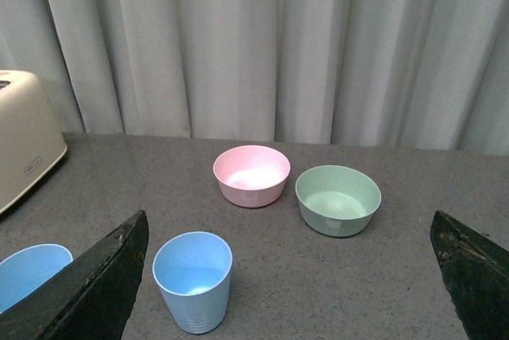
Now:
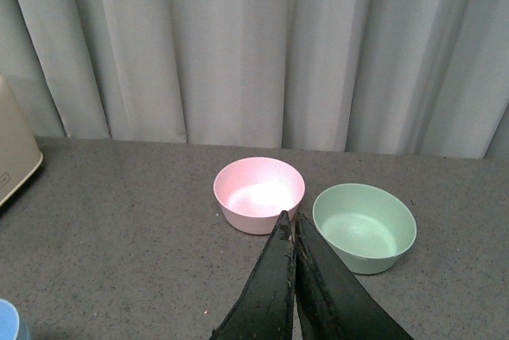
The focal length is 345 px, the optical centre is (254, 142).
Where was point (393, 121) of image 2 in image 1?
[371, 117]
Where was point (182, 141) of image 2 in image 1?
[187, 135]
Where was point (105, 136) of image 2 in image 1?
[120, 131]
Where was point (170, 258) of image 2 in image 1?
[176, 224]
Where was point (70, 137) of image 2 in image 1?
[89, 132]
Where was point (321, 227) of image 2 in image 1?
[304, 200]
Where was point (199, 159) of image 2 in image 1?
[201, 150]
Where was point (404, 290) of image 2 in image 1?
[370, 248]
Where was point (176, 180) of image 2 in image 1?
[182, 166]
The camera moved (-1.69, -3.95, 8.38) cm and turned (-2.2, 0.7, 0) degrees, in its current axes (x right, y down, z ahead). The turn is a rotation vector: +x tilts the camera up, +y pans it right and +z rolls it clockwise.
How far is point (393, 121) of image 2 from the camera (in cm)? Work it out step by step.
In image 1: (371, 117)
Lens distortion: small
Without the rotation = (371, 117) rotated by (2.2, -0.7, 0) degrees = (367, 104)
Parallax in x = 367 - 393 = -26 px
Pixels from centre = 367 - 254 = 113 px
Depth = (focal length * move right - pixels from centre * move ahead) / parallax = (345 * (-1.69) - 113 * 8.38) / (-26) = (-583.05 - 946.94) / (-26) = -1529.99 / (-26) = 58.8 cm
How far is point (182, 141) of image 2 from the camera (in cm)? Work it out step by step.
In image 1: (187, 135)
Lens distortion: small
Without the rotation = (187, 135) rotated by (2.2, -0.7, 0) degrees = (183, 122)
Parallax in y = 122 - 141 = -19 px
Pixels from centre = 122 - 142 = -20 px
Depth = (focal length * move down - pixels from centre * move ahead) / parallax = (345 * (-3.95) - (-20) * 8.38) / (-19) = (-1362.75 - (-167.6)) / (-19) = -1195.15 / (-19) = 62.9 cm
